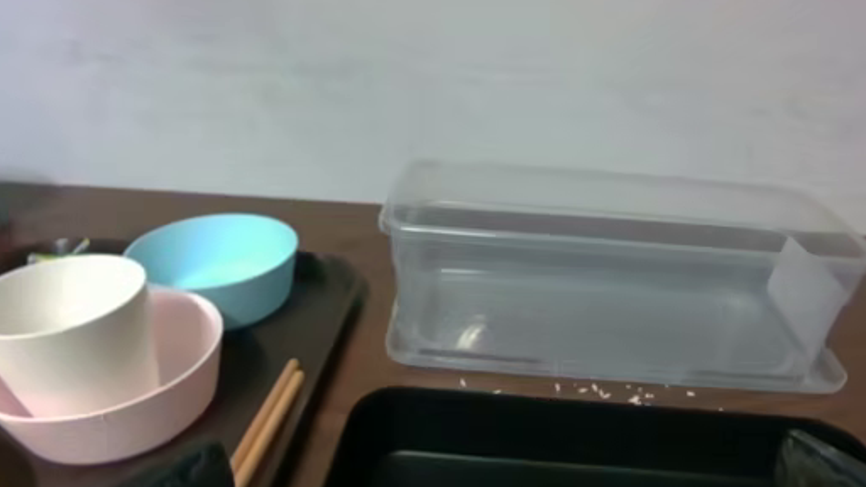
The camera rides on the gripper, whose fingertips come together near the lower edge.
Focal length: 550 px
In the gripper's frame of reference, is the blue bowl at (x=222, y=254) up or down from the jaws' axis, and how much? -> down: 9.4 cm
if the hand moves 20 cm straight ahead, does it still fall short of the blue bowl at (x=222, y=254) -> yes
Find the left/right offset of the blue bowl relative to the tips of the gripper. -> left: 22.4 cm
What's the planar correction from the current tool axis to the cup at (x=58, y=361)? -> left: 20.4 cm and down: 6.8 cm
